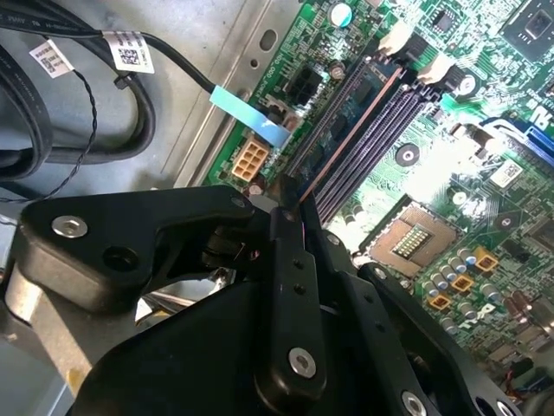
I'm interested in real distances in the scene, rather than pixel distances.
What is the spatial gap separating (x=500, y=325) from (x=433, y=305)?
0.064 meters

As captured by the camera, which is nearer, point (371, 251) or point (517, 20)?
point (517, 20)

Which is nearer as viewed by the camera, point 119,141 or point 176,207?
point 176,207

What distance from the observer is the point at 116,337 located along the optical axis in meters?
0.064

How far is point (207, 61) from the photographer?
16.0 cm

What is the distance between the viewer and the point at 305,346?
0.067 metres

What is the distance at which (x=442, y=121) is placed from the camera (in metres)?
0.161

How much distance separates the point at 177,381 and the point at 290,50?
0.432ft

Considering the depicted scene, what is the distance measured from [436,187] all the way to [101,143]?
17.7 cm

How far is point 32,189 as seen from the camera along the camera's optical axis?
189mm

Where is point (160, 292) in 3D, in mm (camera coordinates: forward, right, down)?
(224, -76, 56)

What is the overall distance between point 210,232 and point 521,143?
0.523 feet

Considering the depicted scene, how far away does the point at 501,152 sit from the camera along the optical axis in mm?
170

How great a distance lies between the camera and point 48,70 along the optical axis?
15.6 centimetres

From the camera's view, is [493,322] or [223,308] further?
[493,322]

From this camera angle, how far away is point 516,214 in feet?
0.617

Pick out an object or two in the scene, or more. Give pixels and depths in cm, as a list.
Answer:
- ram (351, 133): 14.9 cm

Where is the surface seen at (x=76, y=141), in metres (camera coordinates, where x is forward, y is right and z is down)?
(0.176, -0.104, -0.034)
